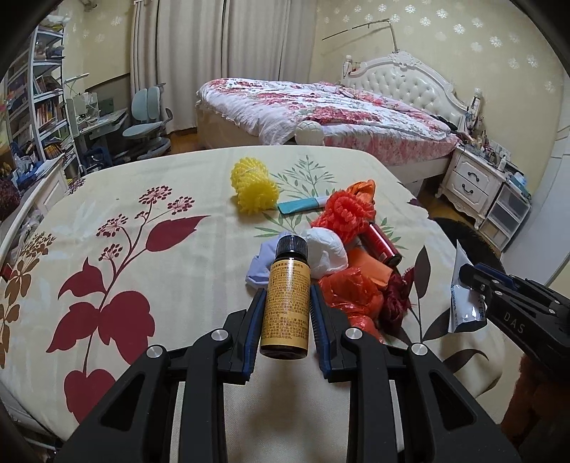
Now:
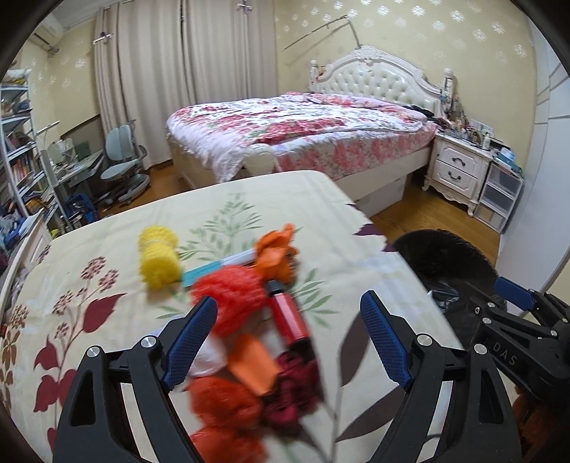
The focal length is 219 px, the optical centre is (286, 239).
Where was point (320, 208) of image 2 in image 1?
[378, 180]
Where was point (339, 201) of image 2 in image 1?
[391, 178]
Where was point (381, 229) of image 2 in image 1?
hidden
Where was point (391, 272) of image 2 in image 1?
[435, 233]
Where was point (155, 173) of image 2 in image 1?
[176, 138]
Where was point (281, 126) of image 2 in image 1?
[327, 111]
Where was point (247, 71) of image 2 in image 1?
[282, 55]
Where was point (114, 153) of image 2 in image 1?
[139, 113]
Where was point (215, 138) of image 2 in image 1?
[262, 109]
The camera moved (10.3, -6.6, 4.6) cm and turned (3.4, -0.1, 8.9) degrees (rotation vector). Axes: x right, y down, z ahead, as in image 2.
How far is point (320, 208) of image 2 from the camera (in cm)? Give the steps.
Match in image 1: (378, 180)
Lens distortion: too large to triangulate
Depth by eye ≈ 33.2 cm
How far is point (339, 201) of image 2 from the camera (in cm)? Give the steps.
Match in image 1: (391, 178)
Lens distortion: too large to triangulate
Depth by eye ≈ 34.9 cm
